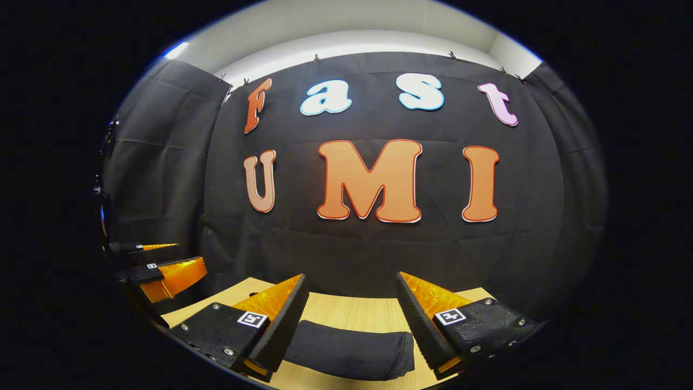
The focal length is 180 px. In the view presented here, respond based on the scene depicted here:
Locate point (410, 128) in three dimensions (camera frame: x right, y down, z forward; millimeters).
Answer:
(216, -277, 519)

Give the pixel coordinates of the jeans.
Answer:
(349, 350)

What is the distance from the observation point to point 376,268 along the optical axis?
0.57 m

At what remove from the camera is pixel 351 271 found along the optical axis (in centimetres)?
59.7

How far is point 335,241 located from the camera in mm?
603

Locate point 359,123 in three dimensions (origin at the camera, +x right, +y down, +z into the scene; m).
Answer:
(0.042, -0.304, 0.559)

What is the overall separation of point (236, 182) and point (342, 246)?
62.0 centimetres

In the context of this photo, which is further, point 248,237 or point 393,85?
point 248,237

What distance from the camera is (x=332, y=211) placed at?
59.6 centimetres

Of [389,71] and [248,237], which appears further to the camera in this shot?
[248,237]

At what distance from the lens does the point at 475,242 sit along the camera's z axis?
1.585 feet

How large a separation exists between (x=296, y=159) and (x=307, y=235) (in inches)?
13.05

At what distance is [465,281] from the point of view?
0.50m

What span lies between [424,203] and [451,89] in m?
0.54

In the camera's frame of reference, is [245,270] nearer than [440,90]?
No

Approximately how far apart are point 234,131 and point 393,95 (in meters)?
0.79

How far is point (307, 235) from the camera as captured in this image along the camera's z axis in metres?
0.63

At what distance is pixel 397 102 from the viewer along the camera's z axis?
1.712ft
